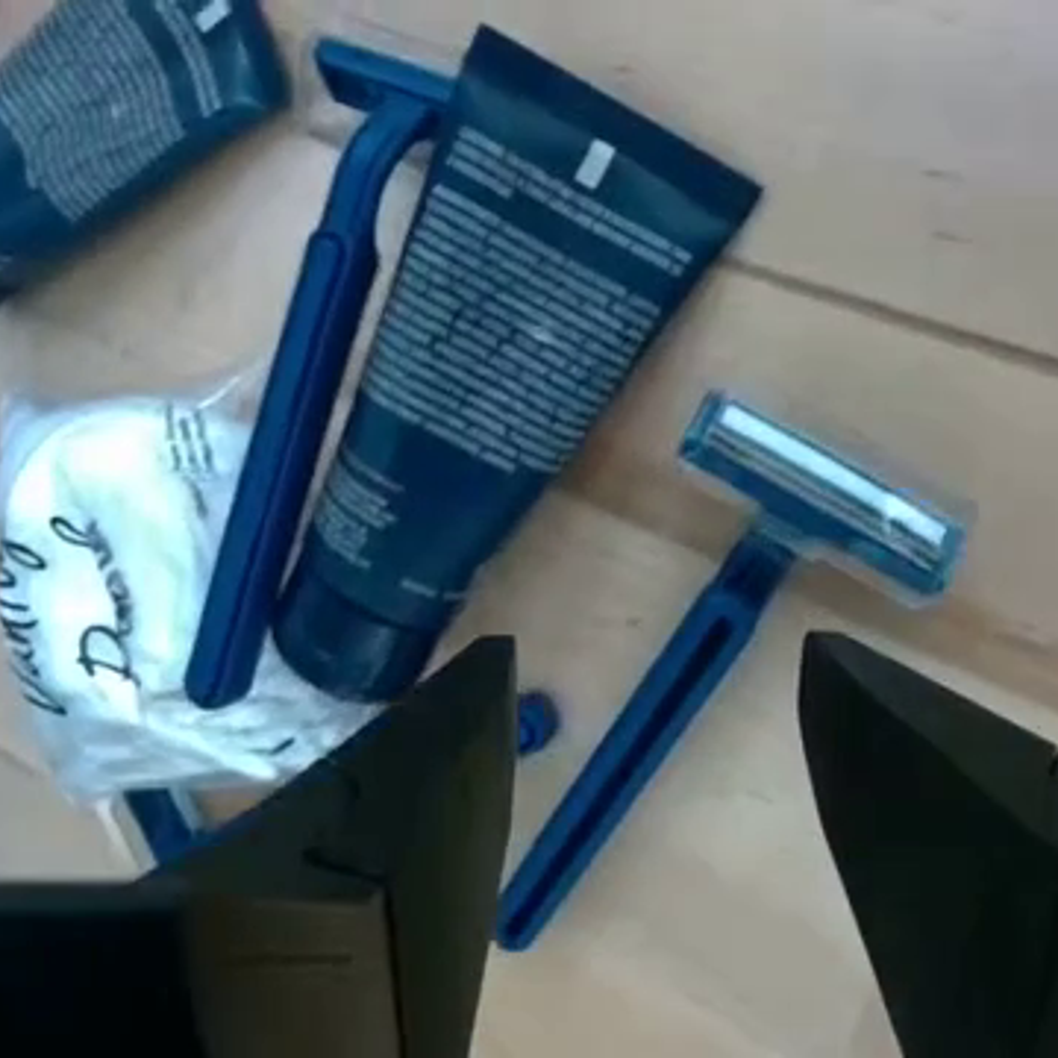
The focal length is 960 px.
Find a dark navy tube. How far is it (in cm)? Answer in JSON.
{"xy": [580, 216], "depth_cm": 13.6}
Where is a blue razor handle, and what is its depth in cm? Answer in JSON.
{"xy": [386, 86], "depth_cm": 15.3}
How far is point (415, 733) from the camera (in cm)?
8.0
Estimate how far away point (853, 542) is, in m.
0.129
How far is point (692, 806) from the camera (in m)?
0.165
